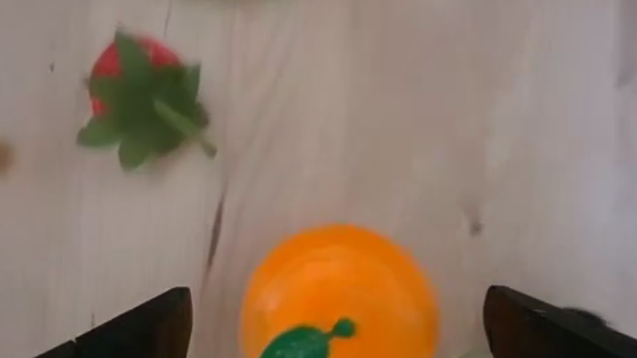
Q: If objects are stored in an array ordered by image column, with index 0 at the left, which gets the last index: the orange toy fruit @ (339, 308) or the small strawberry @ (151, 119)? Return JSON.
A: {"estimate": "the orange toy fruit"}
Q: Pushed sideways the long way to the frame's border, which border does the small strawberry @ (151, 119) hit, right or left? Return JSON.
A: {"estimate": "right"}
